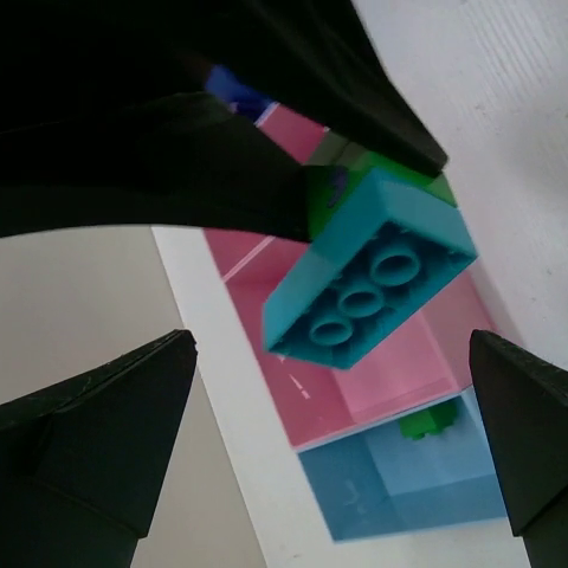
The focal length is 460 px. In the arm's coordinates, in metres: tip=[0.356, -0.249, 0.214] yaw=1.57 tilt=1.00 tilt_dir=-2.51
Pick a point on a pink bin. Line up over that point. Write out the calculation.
Pink bin: at (379, 379)
Where the gripper would land: (328, 341)
Gap right in the picture ≈ -0.127 m (as if seen from straight overhead; perspective puts the point's pixel right of the landing spot)
Gap up in the picture ≈ -0.091 m
Picture right, in the arm's axes = (cos(yaw), sin(yaw)) = (cos(1.57), sin(1.57)) = (0.001, 1.000)
Picture up, in the arm's axes = (-sin(yaw), cos(yaw)) = (-1.000, 0.001)
Move = gap right × picture right + gap up × picture up = -0.127 × (0.001, 1.000) + (-0.091) × (-1.000, 0.001) = (0.091, -0.127) m
Goal = tip + move = (0.356, -0.249) + (0.091, -0.127) = (0.447, -0.376) m
Distance to move = √(0.091² + (-0.127)²) = 0.156 m
Lined up to begin with (within 0.02 m)? 0.156 ≥ 0.02, so no
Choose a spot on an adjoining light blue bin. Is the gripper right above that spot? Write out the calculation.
Adjoining light blue bin: at (391, 497)
Where the gripper would land: (328, 341)
Gap right in the picture ≈ -0.111 m (as if seen from straight overhead; perspective puts the point's pixel right of the landing spot)
Gap up in the picture ≈ -0.190 m
Picture right, in the arm's axes = (cos(yaw), sin(yaw)) = (cos(1.57), sin(1.57)) = (0.001, 1.000)
Picture up, in the arm's axes = (-sin(yaw), cos(yaw)) = (-1.000, 0.001)
Move = gap right × picture right + gap up × picture up = -0.111 × (0.001, 1.000) + (-0.190) × (-1.000, 0.001) = (0.190, -0.111) m
Goal = tip + move = (0.356, -0.249) + (0.190, -0.111) = (0.546, -0.360) m
Distance to move = √(0.190² + (-0.111)²) = 0.220 m
Lined up (within 0.02 m)? 0.220 ≥ 0.02, so no
